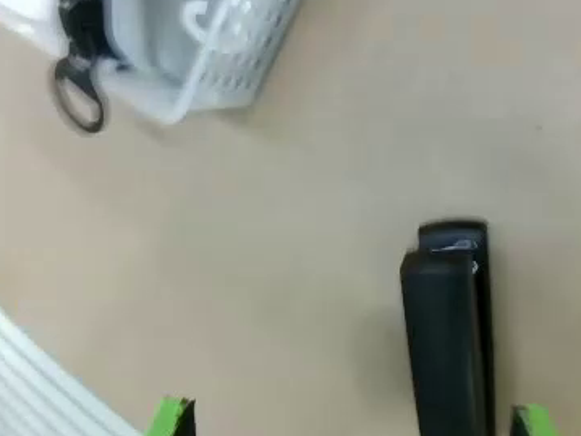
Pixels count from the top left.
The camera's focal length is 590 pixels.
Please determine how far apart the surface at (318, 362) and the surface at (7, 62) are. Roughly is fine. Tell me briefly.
Roughly 307 mm.
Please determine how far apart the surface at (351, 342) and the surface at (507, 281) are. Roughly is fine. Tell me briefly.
Roughly 86 mm.
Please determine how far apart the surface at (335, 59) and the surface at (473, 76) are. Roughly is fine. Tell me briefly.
Roughly 69 mm.
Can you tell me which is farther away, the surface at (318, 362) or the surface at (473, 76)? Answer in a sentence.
My answer is the surface at (318, 362).
